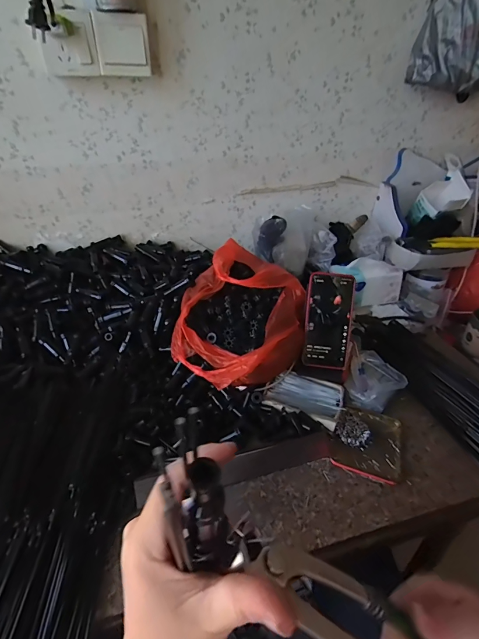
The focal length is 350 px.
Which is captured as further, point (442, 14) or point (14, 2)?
point (442, 14)

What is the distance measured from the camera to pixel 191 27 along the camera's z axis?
0.633 meters

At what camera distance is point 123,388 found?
0.569 meters

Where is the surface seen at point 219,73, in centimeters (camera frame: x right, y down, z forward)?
(-4.0, -48.3, 68.4)

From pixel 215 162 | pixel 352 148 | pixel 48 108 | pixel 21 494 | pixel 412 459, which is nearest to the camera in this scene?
pixel 21 494

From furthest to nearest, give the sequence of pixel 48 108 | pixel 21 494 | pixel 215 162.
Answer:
1. pixel 215 162
2. pixel 48 108
3. pixel 21 494

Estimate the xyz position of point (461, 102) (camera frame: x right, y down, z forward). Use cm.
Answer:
(55.3, -54.0, 86.5)

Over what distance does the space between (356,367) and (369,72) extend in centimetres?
64.7

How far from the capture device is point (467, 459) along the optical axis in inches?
21.13

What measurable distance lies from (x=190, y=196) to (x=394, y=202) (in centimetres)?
52.2

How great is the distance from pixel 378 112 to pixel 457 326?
573 mm

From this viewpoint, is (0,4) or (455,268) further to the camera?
(455,268)

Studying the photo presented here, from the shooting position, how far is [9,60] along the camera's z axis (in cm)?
58.8

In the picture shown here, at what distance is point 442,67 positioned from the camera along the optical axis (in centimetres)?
72.6

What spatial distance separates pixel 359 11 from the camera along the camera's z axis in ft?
2.301

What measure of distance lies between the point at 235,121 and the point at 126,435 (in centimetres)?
65.4

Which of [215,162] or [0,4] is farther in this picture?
[215,162]

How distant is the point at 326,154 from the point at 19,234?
2.368 feet

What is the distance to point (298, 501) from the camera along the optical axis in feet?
1.583

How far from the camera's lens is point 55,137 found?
0.669 metres

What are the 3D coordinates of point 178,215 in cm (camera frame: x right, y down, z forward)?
(-14.5, -24.6, 82.2)

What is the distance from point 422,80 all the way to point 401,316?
51.6cm

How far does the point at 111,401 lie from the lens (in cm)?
55.2
